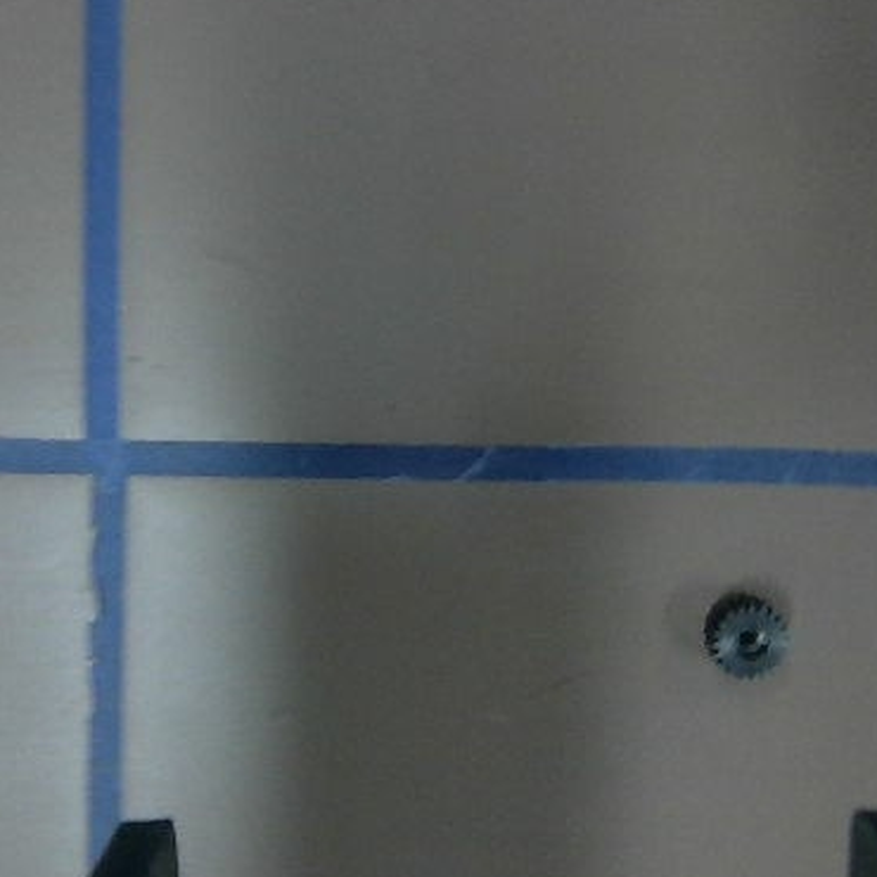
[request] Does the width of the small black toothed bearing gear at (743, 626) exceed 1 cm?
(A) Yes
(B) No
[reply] (A) Yes
